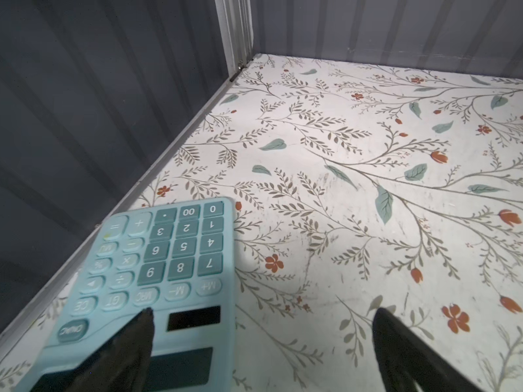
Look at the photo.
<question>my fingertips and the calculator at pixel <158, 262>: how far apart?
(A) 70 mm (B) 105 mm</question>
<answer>(B) 105 mm</answer>
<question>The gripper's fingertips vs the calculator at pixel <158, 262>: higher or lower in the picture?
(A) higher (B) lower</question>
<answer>(B) lower</answer>
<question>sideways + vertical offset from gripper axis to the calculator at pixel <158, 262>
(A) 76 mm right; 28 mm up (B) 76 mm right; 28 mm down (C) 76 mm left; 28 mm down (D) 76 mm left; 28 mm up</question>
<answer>(C) 76 mm left; 28 mm down</answer>
